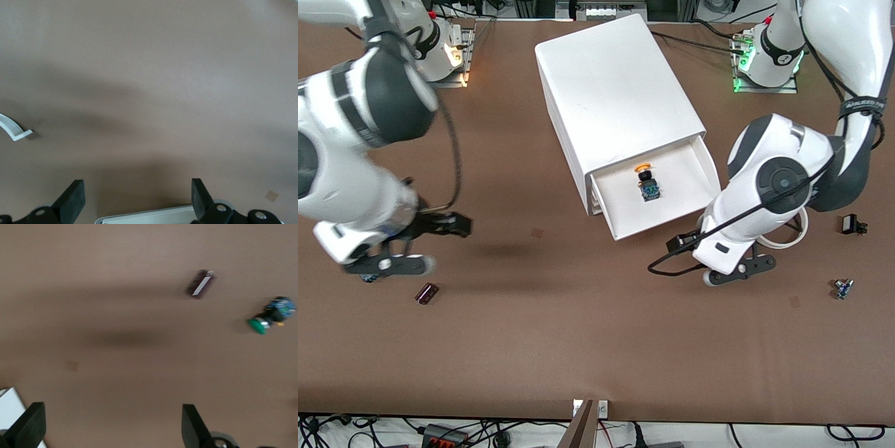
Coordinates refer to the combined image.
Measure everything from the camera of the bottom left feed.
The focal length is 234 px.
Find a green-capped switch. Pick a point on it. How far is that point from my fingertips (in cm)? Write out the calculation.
Where the fingertips would meet: pixel (115, 408), depth ≈ 16.4 cm
Green-capped switch: pixel (271, 315), depth ≈ 44.4 cm
Ahead = object depth - fingertip depth = 44.4 - 16.4 = 28.0 cm
Right of the fingertips ≈ 28.2 cm
Down from the fingertips ≈ -7.6 cm
Total distance = √(ahead² + right² + down²) = √(28.0² + 28.2² + (-7.6)²) = 40.5 cm
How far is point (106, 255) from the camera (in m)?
0.452
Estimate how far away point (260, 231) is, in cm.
43.1
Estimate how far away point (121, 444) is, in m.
0.552
